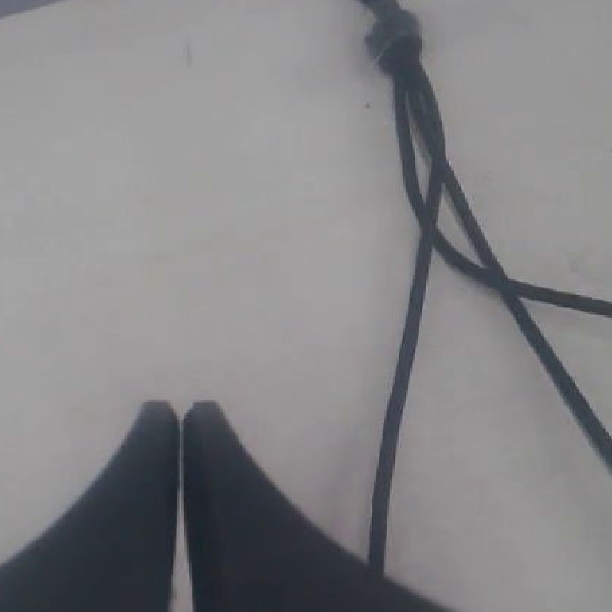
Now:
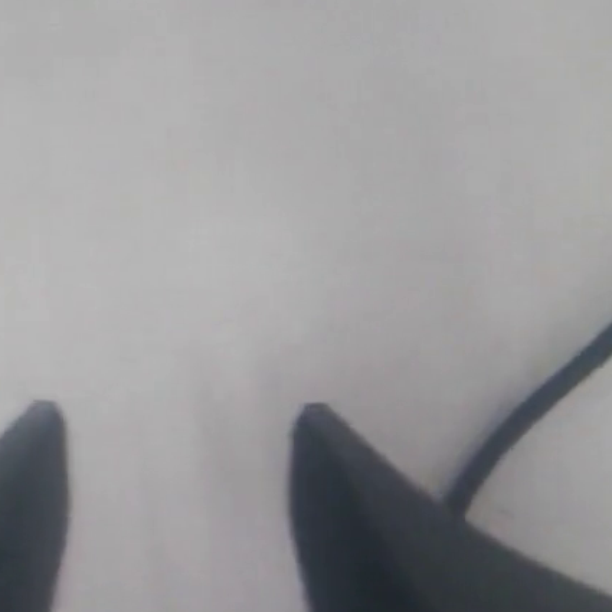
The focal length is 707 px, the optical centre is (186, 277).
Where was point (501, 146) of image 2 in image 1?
[318, 398]
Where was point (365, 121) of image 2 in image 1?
[227, 383]
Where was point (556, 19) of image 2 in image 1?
[343, 315]
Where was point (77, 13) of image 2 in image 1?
[22, 310]
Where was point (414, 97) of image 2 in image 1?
[258, 366]
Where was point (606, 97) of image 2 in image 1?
[380, 365]
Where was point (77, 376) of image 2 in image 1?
hidden
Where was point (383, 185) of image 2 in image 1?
[243, 427]
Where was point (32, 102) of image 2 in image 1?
out of view
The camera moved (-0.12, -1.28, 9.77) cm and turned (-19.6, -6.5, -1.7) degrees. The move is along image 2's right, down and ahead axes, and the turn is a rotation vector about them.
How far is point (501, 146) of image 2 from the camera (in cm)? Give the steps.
Match in image 1: (318, 398)
Lens distortion: small
With the camera's turn undone = (318, 398) rotated by (19.6, 6.5, 1.7) degrees = (404, 159)
Parallax in x = 404 − 501 = -97 px
Pixels from centre = 404 − 186 = 218 px
Depth = (focal length × move right − pixels from centre × move ahead) / parallax = (707 × (-0.12) − 218 × 9.77) / (-97) = (-84.84 − 2129.86) / (-97) = -2214.7 / (-97) = 22.8 cm
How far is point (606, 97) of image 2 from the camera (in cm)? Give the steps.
Match in image 1: (380, 365)
Lens distortion: small
With the camera's turn undone = (380, 365) rotated by (19.6, 6.5, 1.7) degrees = (475, 126)
Parallax in x = 475 − 606 = -131 px
Pixels from centre = 475 − 186 = 289 px
Depth = (focal length × move right − pixels from centre × move ahead) / parallax = (707 × (-0.12) − 289 × 9.77) / (-131) = (-84.84 − 2823.53) / (-131) = -2908.37 / (-131) = 22.2 cm
